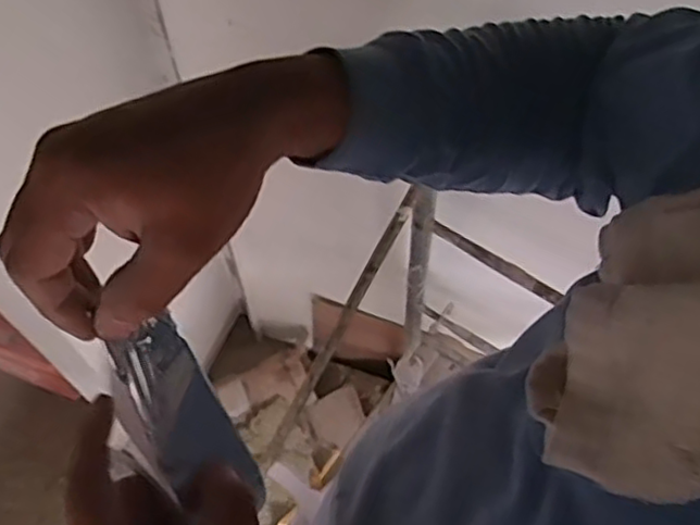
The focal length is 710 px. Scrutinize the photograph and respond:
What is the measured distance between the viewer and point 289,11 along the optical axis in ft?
3.67

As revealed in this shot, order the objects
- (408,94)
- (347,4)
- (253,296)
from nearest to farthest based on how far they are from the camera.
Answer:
(408,94) < (347,4) < (253,296)

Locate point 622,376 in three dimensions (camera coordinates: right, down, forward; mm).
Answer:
(95, 40, 245)

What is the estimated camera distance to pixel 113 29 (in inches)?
52.04

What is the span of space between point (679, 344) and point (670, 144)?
145 mm

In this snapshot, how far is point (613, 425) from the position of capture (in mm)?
246

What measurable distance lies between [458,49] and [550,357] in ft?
0.56

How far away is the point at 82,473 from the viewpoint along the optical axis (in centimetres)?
32.0

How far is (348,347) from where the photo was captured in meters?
2.21

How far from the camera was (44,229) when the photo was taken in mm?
284

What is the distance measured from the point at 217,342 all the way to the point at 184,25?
49.86 inches

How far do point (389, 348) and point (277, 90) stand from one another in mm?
1783

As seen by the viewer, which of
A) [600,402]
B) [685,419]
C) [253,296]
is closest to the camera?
[685,419]

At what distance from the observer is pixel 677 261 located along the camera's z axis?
243mm

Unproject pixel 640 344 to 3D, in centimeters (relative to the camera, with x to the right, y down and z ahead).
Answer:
(9.8, 2.8, 23.6)

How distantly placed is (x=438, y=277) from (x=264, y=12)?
75.4cm

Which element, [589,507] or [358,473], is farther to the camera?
[358,473]

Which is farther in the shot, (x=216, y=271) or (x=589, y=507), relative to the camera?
(x=216, y=271)

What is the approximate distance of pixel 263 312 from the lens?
2.16 metres

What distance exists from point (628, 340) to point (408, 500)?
0.482 ft

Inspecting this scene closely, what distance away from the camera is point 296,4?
3.618 ft

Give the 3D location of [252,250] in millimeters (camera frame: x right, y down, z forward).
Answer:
(-248, -30, 1832)

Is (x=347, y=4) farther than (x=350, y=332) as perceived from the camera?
No
